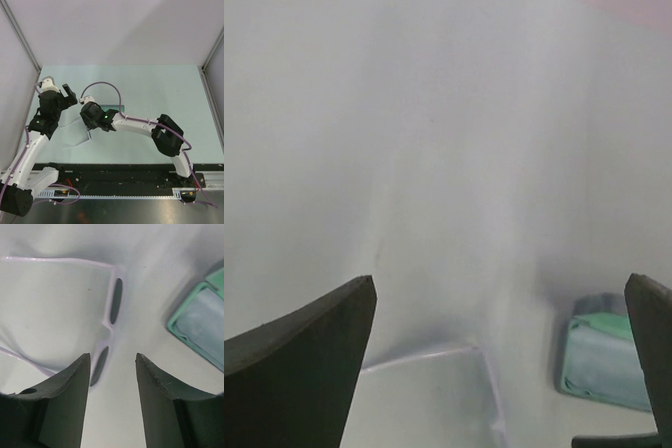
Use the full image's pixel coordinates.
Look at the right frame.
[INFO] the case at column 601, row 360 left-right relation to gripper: right
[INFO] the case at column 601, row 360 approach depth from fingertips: 75 mm
